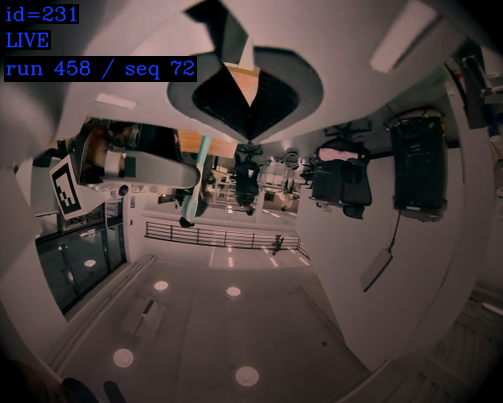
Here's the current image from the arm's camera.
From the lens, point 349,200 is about 1.4 m away.
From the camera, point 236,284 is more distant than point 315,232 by 2.4 m.
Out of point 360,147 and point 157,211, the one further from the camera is point 157,211.
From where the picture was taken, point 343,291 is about 1.8 m away.
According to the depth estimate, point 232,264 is 7.2 m from the camera.
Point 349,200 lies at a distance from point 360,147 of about 0.7 m.
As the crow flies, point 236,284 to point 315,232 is 4.7 m.
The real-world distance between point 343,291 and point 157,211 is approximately 6.8 m.
